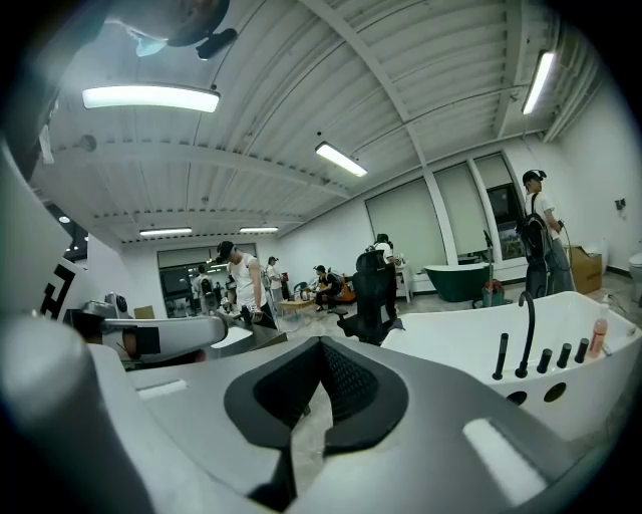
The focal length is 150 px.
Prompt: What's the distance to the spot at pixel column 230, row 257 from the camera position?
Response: approximately 1.38 m

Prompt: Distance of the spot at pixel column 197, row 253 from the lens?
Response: approximately 3.90 m

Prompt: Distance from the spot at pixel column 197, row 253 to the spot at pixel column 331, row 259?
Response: approximately 4.18 m

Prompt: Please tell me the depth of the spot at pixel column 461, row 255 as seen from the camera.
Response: approximately 2.36 m

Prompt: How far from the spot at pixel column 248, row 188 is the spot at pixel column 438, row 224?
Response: approximately 3.81 m

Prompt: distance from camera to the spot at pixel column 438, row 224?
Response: approximately 2.61 m

